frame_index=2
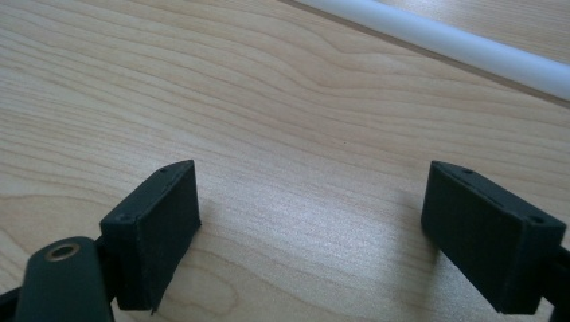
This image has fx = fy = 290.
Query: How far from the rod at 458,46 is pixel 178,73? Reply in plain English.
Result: The straight-line distance between pixel 178,73 and the rod at 458,46 is 13.7 cm.
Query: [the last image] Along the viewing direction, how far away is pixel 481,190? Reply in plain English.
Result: Relative to the camera, pixel 481,190 sits at a depth of 6.9 cm.
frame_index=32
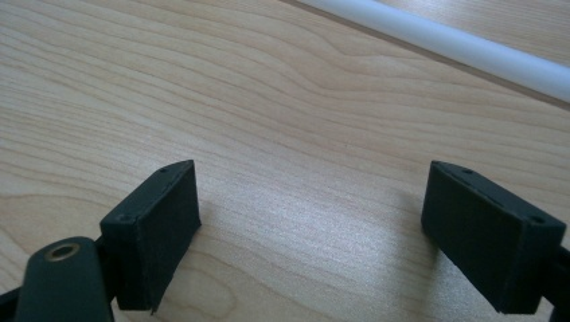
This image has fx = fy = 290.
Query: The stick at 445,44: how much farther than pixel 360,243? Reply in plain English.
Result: From the camera, the stick at 445,44 is more distant than pixel 360,243 by 4.5 cm.
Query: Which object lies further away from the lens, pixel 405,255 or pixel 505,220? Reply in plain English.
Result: Comparing pixel 505,220 and pixel 405,255, the more distant object is pixel 405,255.
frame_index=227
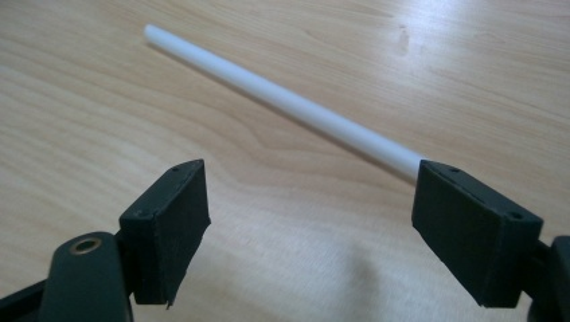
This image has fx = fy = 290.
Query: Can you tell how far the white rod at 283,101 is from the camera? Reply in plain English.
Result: Seen from the camera, the white rod at 283,101 lies at a depth of 17.7 cm.
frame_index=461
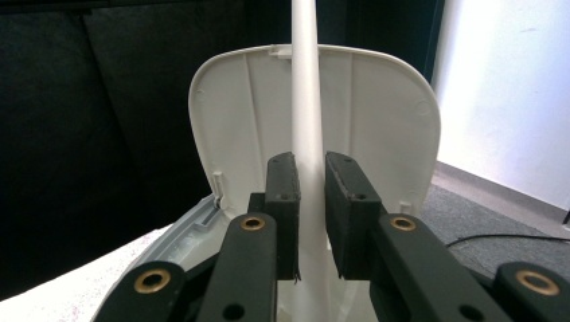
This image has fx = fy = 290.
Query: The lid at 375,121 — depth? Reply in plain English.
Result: Along the camera's viewing axis, the lid at 375,121 is 17.3 cm out.
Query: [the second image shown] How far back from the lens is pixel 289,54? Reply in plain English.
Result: Judging by eye, pixel 289,54 is 14.3 cm from the camera.
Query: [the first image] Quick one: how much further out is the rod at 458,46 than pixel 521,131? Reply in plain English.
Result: The front-to-back separation from pixel 521,131 back to the rod at 458,46 is 2.2 cm.
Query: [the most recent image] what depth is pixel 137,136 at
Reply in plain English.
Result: From the lens, pixel 137,136 is about 103.0 cm away.
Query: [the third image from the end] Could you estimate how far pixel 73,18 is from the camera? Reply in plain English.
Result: The image puts pixel 73,18 at a depth of 15.8 cm.
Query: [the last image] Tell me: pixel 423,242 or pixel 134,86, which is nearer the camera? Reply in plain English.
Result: Between pixel 423,242 and pixel 134,86, the one more in the foreground is pixel 423,242.
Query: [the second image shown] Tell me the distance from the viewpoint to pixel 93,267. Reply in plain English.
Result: Judging by eye, pixel 93,267 is 5.4 cm from the camera.
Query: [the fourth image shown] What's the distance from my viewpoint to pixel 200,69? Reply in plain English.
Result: The estimated depth of pixel 200,69 from the camera is 19.9 cm.
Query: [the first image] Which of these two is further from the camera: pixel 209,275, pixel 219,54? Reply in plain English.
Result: In terms of distance to the camera, between pixel 209,275 and pixel 219,54 the larger belongs to pixel 219,54.
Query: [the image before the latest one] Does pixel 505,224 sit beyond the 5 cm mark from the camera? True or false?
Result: true
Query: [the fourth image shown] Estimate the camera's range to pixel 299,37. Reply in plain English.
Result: Looking through the camera, pixel 299,37 is about 15.1 cm away.
